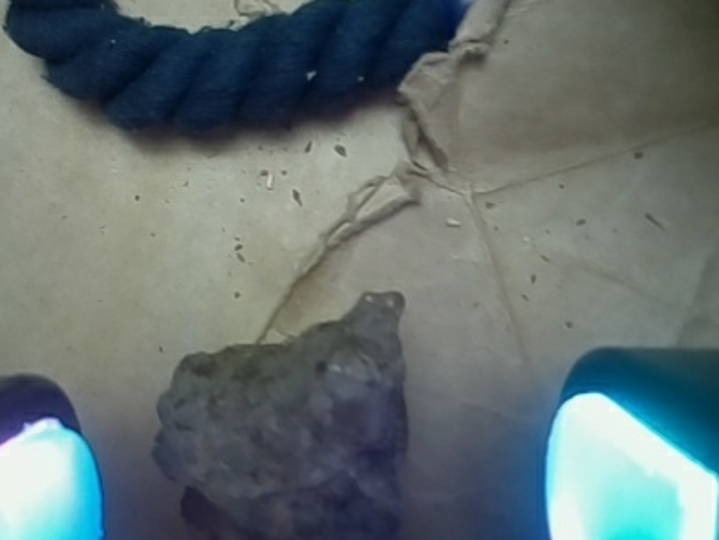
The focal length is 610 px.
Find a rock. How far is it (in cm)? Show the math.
Pixel: (286, 431)
Endpoints: (160, 432), (405, 432)
Span in pixels = 405 - 160 = 245 px
True span ≈ 3.1 cm
Depth = focal length × true span / span in pixels = 610 × 3.1 / 245 = 7.7 cm
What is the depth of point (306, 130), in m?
0.103
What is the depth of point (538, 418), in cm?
9.1
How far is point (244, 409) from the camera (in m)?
0.073
